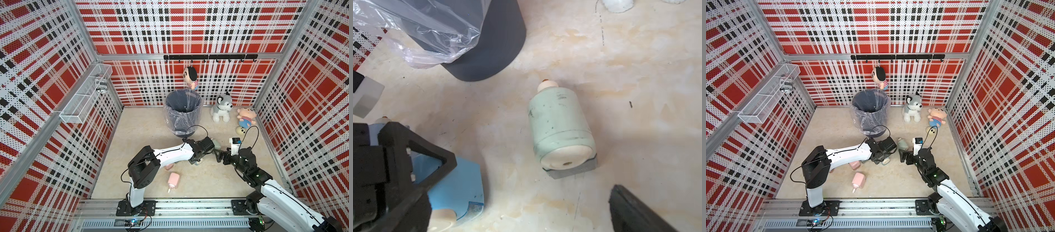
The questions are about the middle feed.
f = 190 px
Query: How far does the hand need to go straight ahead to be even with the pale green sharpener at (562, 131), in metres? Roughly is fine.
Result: 0.07
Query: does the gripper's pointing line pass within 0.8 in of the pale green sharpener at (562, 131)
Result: No.
